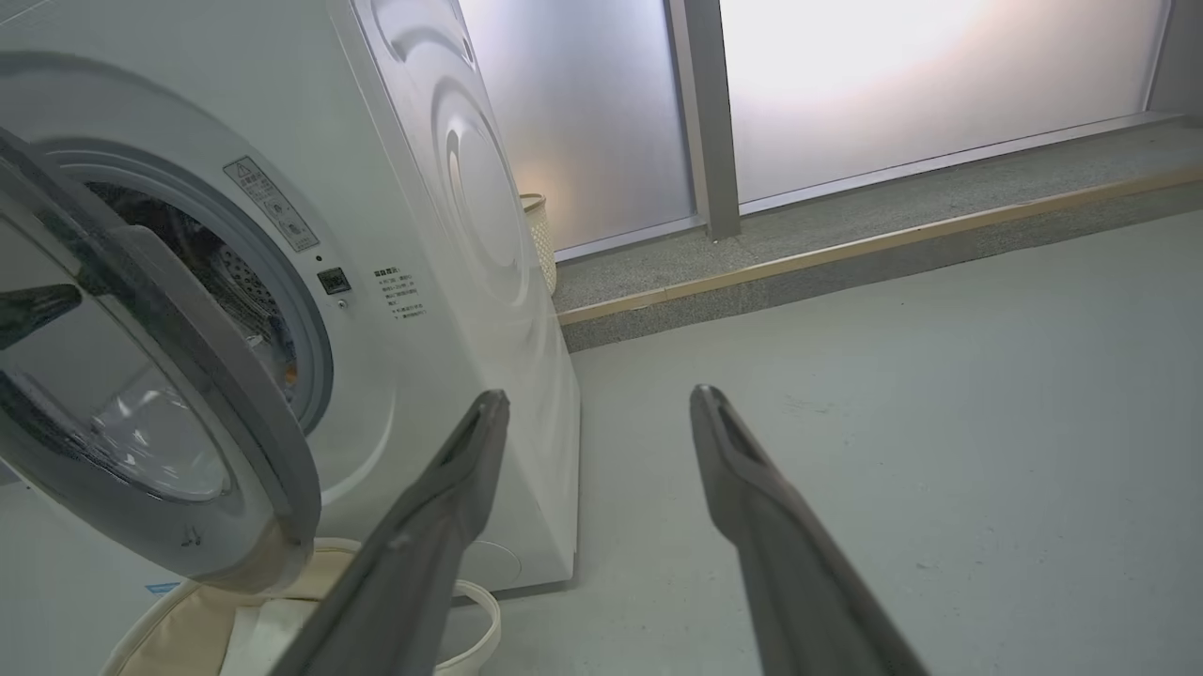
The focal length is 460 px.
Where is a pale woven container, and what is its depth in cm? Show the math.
Location: (537, 203)
Endpoints: (531, 194), (556, 276)
Size in pixels = sqrt((556 - 531)^2 + (276 - 194)^2) = 86 px
Physical size ≈ 22.3 cm
Distance = focal length * physical size / size in pixels = 460 * 22.3 / 86 = 119.3 cm
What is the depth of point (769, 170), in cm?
139.6
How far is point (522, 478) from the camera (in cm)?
53.6
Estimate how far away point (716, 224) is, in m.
1.35
